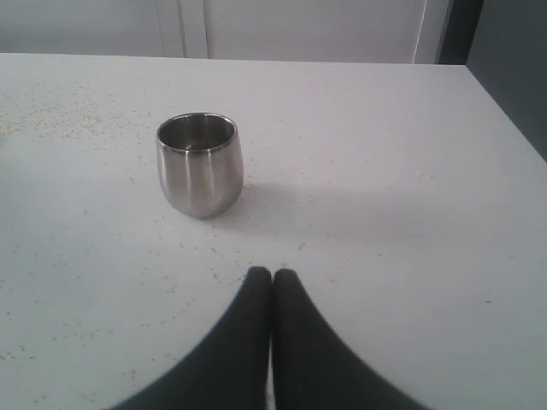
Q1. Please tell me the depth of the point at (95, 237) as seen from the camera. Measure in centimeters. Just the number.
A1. 37.3

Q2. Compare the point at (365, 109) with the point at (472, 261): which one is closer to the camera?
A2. point at (472, 261)

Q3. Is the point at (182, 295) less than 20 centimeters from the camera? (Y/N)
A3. N

